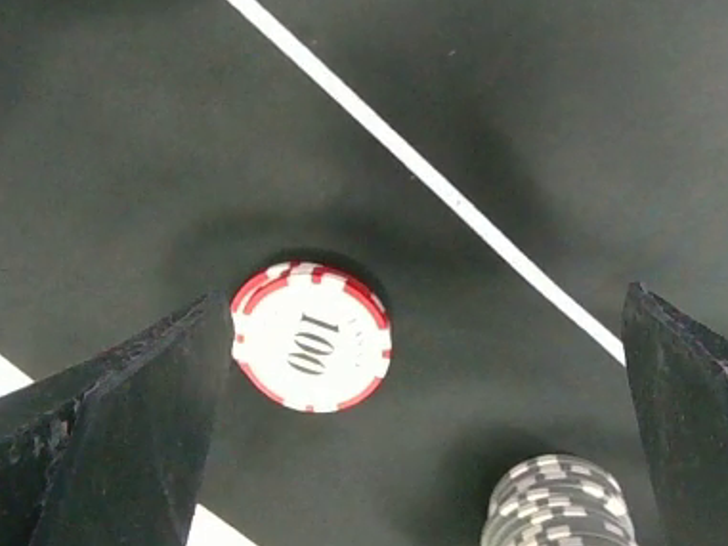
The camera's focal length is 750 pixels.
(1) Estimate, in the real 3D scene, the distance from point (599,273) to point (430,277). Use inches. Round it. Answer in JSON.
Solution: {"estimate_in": 2}
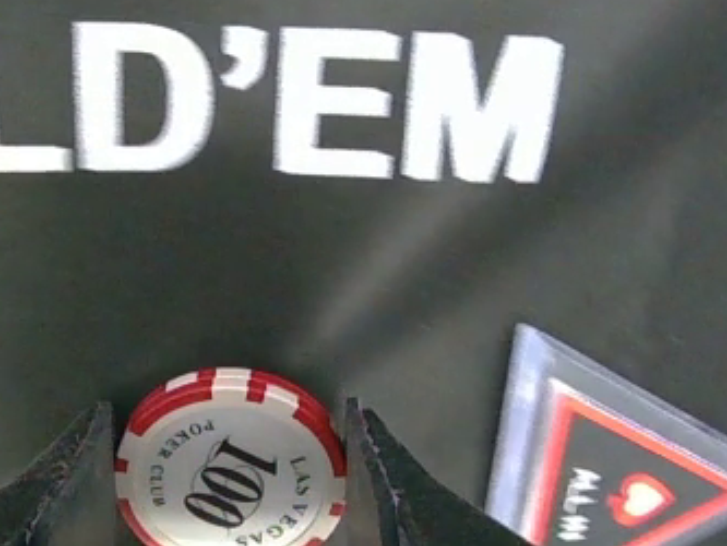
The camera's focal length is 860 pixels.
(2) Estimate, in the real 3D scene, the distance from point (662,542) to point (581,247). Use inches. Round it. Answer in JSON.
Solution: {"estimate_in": 3}
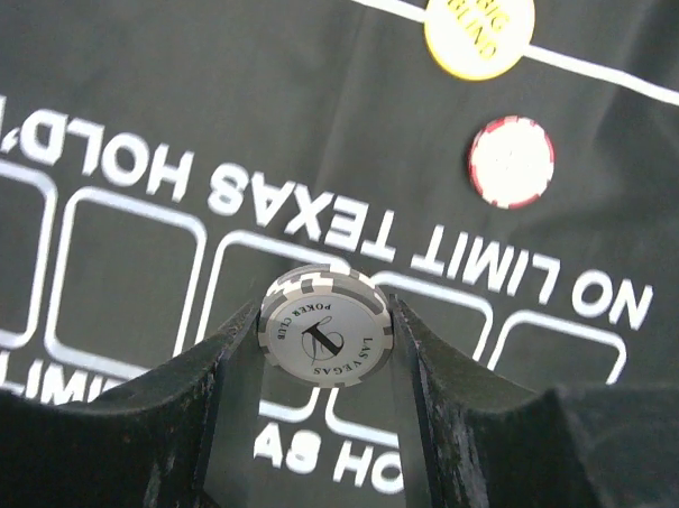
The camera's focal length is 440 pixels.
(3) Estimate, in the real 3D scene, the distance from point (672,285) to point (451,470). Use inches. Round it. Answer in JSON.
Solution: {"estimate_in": 9}
